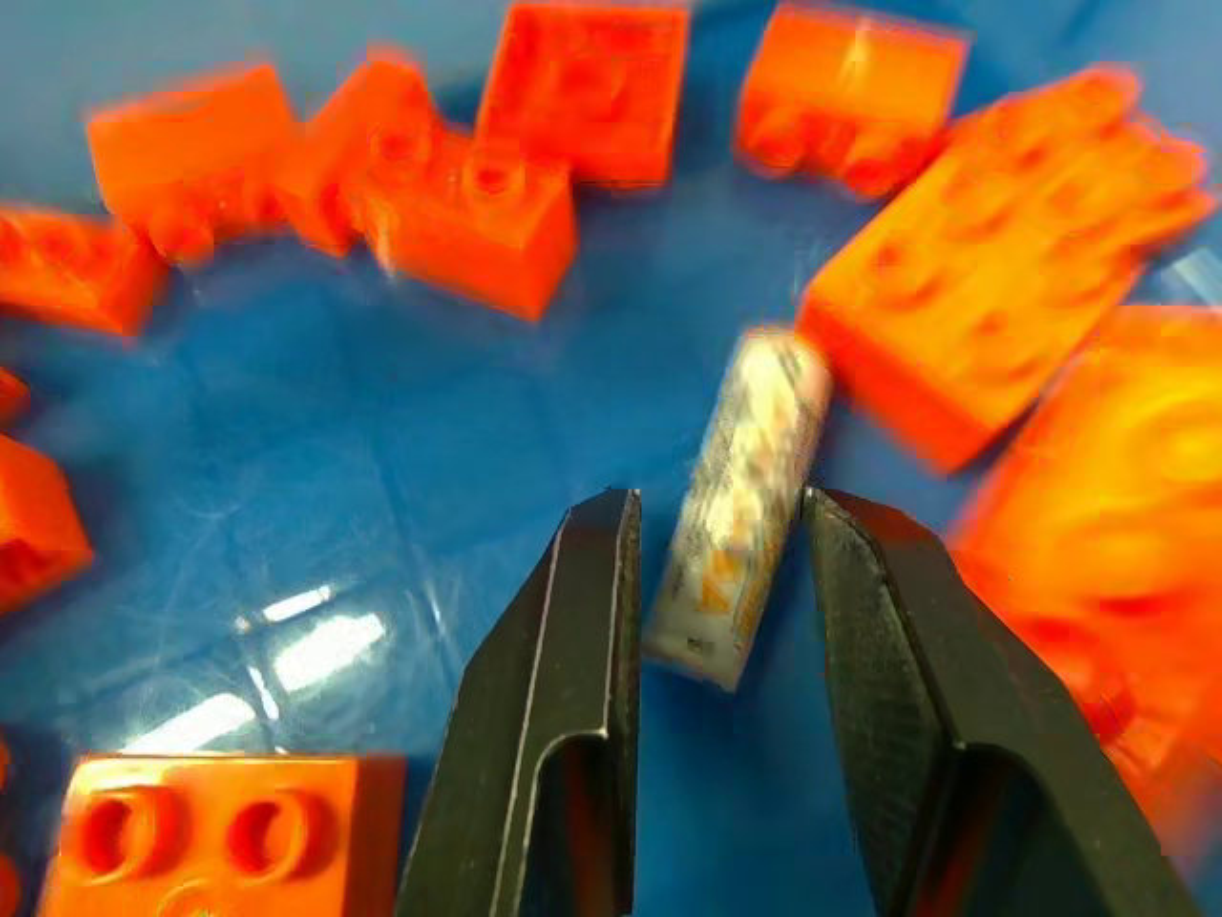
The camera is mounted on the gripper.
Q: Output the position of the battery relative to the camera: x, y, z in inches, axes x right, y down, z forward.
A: (0.9, -0.3, 4.2)
